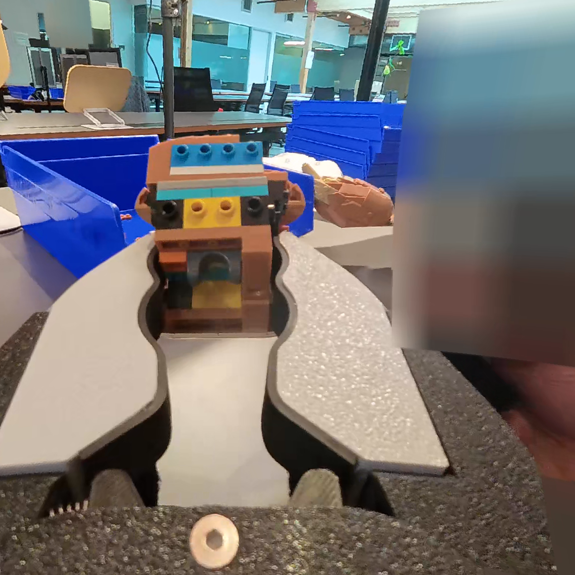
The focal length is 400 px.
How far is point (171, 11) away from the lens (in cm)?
72.9

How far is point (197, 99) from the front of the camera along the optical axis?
10.526 feet

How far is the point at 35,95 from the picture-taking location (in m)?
3.452

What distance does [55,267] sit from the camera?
363mm

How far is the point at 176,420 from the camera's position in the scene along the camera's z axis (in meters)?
0.229

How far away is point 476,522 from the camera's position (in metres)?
0.063

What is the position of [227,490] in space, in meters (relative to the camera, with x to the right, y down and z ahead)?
(-0.032, 0.098, 0.199)

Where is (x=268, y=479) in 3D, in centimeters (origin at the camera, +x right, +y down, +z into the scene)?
(-1.3, 9.6, 20.9)

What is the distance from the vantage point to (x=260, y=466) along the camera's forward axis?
0.703ft

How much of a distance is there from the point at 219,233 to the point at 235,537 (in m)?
0.077

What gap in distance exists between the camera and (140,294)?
0.306 ft

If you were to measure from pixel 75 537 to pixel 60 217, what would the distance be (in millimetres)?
339

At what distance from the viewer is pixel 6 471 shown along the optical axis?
56 mm

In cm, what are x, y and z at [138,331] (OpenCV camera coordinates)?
(-3.4, 0.9, 8.4)
